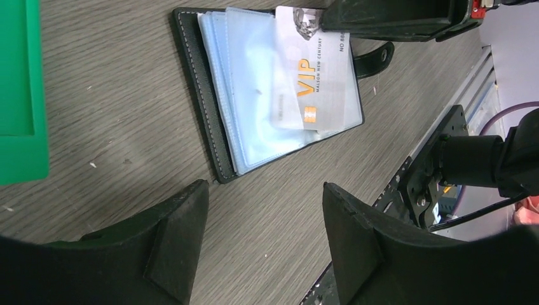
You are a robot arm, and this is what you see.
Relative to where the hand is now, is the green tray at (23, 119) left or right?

left

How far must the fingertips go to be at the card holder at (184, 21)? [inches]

4.0 inches

